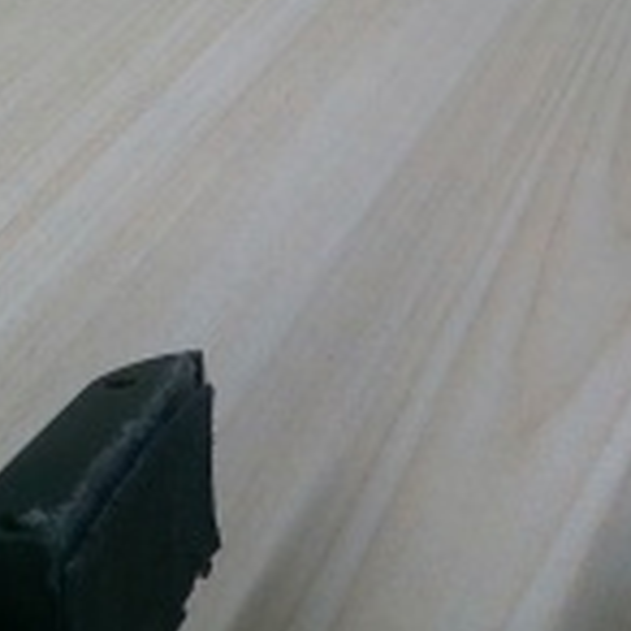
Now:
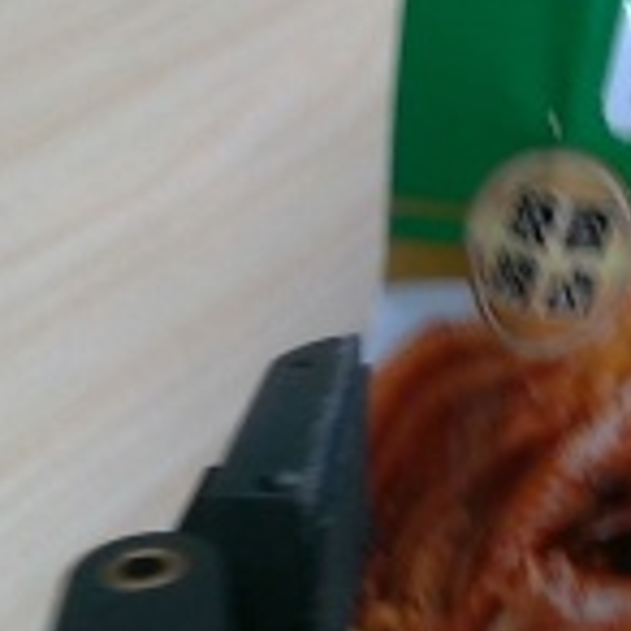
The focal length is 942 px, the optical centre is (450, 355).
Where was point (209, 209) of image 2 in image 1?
out of view
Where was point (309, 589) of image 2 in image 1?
on the gripper
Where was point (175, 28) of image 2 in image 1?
out of view
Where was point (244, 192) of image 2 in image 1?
out of view
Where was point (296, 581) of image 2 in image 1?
on the gripper
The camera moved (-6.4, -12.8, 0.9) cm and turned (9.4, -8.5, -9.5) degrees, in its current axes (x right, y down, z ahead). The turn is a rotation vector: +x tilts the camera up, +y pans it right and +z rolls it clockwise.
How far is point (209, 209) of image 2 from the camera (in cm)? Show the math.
Match in image 1: out of view, so can't triangulate
Depth by eye ≈ 25.7 cm
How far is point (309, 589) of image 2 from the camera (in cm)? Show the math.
Match in image 1: it moves with the camera, so can't triangulate
Depth by eye ≈ 7.4 cm
